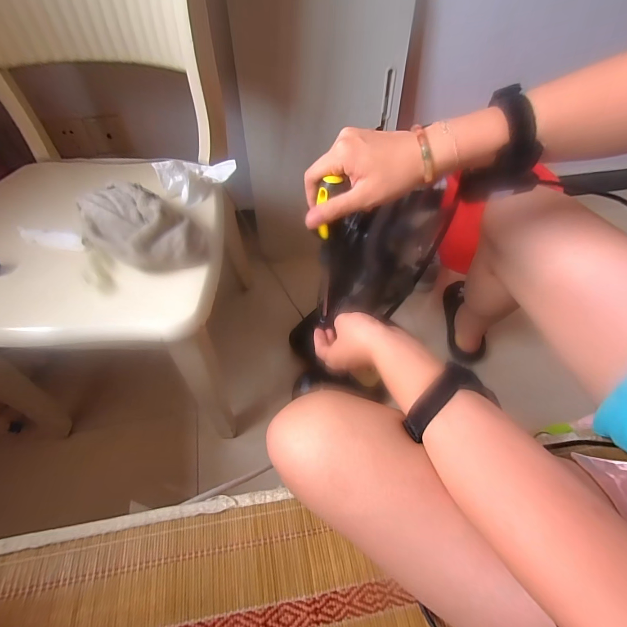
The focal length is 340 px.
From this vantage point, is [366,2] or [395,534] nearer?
[395,534]

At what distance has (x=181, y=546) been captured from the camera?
349 mm

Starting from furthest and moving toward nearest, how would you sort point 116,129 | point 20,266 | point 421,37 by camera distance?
point 116,129 → point 421,37 → point 20,266

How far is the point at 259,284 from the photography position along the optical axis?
1038 millimetres

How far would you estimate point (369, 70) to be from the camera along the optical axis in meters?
0.812

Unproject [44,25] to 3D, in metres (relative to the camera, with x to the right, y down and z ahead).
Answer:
(-0.424, -0.453, 0.539)

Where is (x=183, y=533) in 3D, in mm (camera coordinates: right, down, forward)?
(-135, 229, 355)

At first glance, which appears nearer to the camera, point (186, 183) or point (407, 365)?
point (407, 365)

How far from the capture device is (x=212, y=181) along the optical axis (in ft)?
1.908

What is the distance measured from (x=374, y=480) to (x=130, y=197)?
46.2 centimetres

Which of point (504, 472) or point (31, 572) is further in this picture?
point (31, 572)

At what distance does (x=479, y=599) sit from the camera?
0.235 m

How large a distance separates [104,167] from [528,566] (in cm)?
77.6

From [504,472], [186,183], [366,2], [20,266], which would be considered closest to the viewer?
[504,472]

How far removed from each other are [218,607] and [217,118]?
989mm

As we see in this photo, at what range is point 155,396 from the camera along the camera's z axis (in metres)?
0.800

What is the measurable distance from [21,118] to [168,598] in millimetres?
773

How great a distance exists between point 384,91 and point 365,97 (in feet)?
0.160

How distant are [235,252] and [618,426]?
857 millimetres

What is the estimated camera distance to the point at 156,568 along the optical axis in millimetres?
337

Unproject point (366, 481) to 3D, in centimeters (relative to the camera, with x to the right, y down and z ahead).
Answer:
(4.1, 12.8, 26.0)

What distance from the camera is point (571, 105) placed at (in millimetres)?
277

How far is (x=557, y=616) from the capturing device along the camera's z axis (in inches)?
7.49
